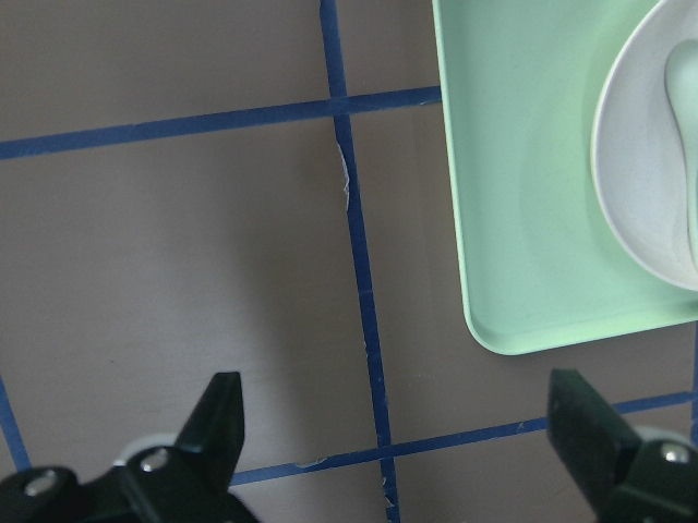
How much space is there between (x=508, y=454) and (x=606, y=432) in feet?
0.954

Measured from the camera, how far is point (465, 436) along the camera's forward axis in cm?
36.7

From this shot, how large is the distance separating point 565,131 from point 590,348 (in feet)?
0.502

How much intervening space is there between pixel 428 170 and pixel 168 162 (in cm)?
15.6

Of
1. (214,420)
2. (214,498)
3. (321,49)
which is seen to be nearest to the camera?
(214,498)

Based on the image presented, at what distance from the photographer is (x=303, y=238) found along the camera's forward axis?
319 millimetres

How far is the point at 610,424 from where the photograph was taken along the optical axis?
0.112 meters

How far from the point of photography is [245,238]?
31.6 cm

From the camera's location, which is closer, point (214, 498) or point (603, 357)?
point (214, 498)

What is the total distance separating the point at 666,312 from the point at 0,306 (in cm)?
43.4

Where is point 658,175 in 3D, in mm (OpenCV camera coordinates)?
(194, -54, 328)

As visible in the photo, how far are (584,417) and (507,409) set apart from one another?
0.259m

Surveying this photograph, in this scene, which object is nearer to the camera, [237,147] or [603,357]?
[237,147]

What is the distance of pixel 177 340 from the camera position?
327 mm

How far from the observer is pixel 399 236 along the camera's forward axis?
0.326 m

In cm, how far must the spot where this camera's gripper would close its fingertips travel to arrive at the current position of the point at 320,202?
17.6

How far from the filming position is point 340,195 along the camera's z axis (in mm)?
316

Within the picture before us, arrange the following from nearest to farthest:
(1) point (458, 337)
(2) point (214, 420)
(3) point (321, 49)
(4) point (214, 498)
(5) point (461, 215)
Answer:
(4) point (214, 498), (2) point (214, 420), (3) point (321, 49), (5) point (461, 215), (1) point (458, 337)

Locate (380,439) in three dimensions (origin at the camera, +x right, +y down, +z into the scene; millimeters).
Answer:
(16, 127, 360)

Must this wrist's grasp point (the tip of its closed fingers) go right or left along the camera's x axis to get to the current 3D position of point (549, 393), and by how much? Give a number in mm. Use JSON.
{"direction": "right", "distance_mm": 43}

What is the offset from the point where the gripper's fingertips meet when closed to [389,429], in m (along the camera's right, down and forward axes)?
(0.011, 0.081, 0.200)

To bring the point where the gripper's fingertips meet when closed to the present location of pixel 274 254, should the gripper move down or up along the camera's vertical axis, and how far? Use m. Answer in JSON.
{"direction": "up", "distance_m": 0.042}

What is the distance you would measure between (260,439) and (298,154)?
0.194 meters

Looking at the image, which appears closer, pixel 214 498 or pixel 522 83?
pixel 214 498

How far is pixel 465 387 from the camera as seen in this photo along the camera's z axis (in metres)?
0.357

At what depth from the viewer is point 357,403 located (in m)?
0.351

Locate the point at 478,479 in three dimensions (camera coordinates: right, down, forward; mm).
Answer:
(89, 163, 377)
